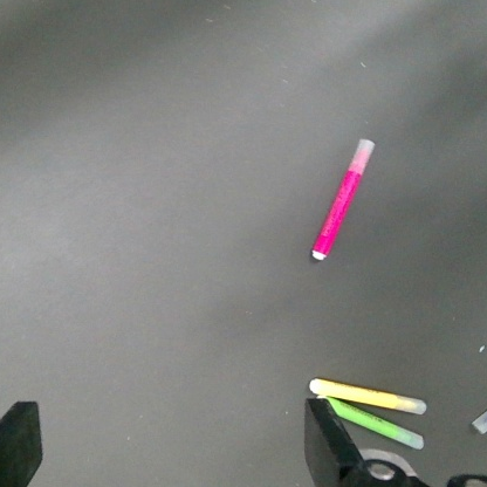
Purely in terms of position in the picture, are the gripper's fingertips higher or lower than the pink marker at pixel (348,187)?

Lower.

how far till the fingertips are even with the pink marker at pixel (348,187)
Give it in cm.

Around 32.7 cm.

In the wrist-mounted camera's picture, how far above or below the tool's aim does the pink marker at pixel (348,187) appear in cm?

10.8 cm up.

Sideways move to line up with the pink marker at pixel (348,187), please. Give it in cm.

16.4 cm to the right.

